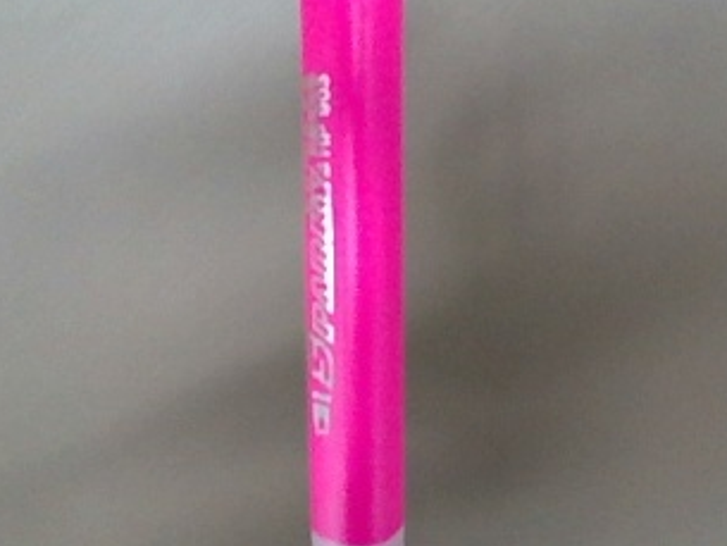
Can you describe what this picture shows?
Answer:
A close-up of a bright pink, pen-like cylinder with pale lettering along its side, standing upright in view against a plain, blurry grey background.
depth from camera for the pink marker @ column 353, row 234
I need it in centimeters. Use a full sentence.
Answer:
Along the camera's viewing axis, the pink marker @ column 353, row 234 is 13.9 cm out.
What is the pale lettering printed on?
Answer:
The bright pink barrel
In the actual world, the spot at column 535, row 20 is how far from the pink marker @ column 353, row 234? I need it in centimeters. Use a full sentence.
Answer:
The estimated distance from the pink marker @ column 353, row 234 to the spot at column 535, row 20 is 11.8 cm.
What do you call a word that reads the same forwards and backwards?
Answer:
A palindrome
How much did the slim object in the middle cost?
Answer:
I can't tell its price from the photo.
